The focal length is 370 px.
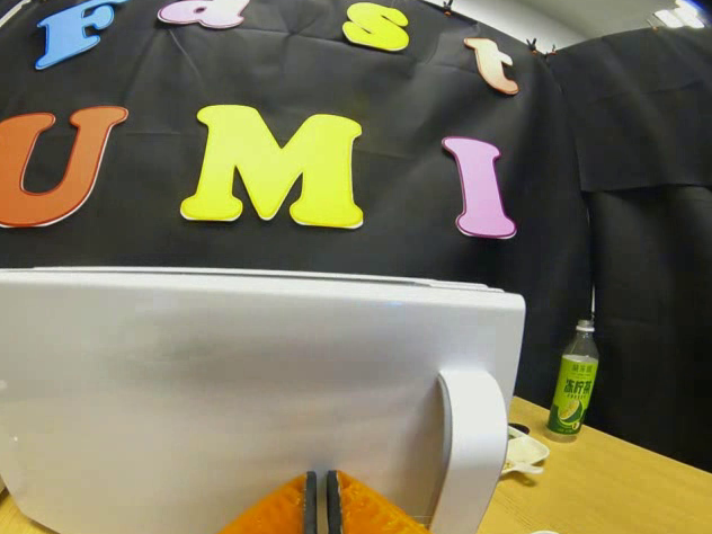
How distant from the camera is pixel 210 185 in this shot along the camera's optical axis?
0.60m

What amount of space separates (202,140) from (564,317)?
98.3 cm

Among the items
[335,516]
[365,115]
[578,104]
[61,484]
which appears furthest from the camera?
[578,104]

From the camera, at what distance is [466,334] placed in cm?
14.2

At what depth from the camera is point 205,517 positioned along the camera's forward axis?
0.12 metres

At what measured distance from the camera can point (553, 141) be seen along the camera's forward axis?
37.62 inches

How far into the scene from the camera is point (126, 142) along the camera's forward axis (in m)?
0.55

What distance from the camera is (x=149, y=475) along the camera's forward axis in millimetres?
118

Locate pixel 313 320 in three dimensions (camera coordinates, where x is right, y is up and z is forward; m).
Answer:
(-0.016, -0.023, 0.134)

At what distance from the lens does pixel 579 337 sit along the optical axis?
0.45 metres

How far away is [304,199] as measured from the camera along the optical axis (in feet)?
2.18

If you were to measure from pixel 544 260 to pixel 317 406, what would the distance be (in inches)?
34.85

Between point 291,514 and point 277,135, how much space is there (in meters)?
0.71

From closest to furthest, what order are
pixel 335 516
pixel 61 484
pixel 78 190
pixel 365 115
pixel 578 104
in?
pixel 335 516 < pixel 61 484 < pixel 78 190 < pixel 365 115 < pixel 578 104

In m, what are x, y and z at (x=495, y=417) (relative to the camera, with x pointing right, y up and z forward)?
(0.056, -0.064, 0.122)

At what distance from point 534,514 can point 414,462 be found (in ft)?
0.88

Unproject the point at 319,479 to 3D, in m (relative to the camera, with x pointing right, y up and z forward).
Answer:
(-0.014, -0.101, 0.127)

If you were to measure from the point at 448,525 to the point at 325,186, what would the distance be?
0.65 m

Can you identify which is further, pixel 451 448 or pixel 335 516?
pixel 451 448

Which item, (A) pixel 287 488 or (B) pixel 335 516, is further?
(A) pixel 287 488

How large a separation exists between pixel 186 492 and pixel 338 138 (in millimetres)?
727

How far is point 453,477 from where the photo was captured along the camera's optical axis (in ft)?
0.37

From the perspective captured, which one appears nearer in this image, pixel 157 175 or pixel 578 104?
pixel 157 175
